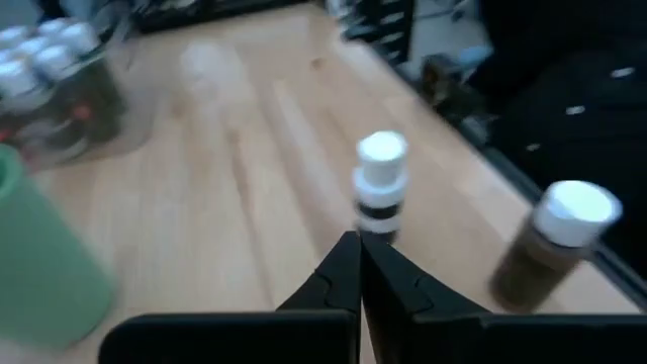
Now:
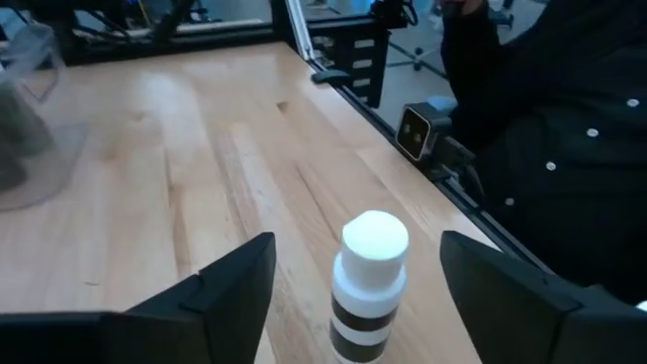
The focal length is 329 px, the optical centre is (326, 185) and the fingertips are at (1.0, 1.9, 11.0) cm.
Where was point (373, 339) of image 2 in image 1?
[386, 227]
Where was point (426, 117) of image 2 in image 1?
[436, 66]
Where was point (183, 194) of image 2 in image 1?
[238, 138]
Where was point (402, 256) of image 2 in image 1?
[401, 159]
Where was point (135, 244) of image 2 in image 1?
[207, 176]
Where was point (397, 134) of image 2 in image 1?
[421, 85]
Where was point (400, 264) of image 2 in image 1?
[401, 166]
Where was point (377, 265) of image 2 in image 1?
[383, 165]
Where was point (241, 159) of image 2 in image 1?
[282, 110]
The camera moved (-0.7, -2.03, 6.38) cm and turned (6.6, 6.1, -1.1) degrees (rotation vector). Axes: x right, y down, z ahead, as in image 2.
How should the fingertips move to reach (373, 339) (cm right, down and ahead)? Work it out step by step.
Match in image 1: (386, 227)
Lens distortion: small
Without the rotation = (386, 227) rotated by (-6.6, -6.1, 1.1) degrees = (350, 266)
Disparity in y = 266 - 339 = -73 px
Pixels from centre = 266 - 185 = 81 px
Depth = (focal length * move down - pixels from centre * move ahead) / disparity = (329 * (-2.03) - 81 * 6.38) / (-73) = (-667.87 - 516.78) / (-73) = -1184.65 / (-73) = 16.2 cm
Right of the camera = (x - centre x) * depth / focal length = (373 - 326) * 16.2 / 329 = 2.3 cm
Down from the camera = (y - centre y) * depth / focal length = (339 - 185) * 16.2 / 329 = 7.6 cm
From the fingertips = (right, down, depth) - fingertips = (2.3, 7.6, 16.2) - (1.0, 1.9, 11.0) = (1.3, 5.7, 5.2) cm
Is that point where the fingertips would close? no
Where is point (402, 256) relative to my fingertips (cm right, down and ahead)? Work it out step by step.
Match in image 1: (401, 159)
Lens distortion: small
Without the rotation = (401, 159) rotated by (-6.6, -6.1, 1.1) degrees = (365, 198)
Disparity in y = 198 - 256 = -58 px
Pixels from centre = 198 - 185 = 13 px
Depth = (focal length * move down - pixels from centre * move ahead) / disparity = (329 * (-2.03) - 13 * 6.38) / (-58) = (-667.87 - 82.94) / (-58) = -750.81 / (-58) = 12.9 cm
Right of the camera = (x - centre x) * depth / focal length = (402 - 326) * 12.9 / 329 = 3.0 cm
Down from the camera = (y - centre y) * depth / focal length = (256 - 185) * 12.9 / 329 = 2.8 cm
From the fingertips = (right, down, depth) - fingertips = (3.0, 2.8, 12.9) - (1.0, 1.9, 11.0) = (2.0, 0.9, 1.9) cm
Is that point where the fingertips would close? no
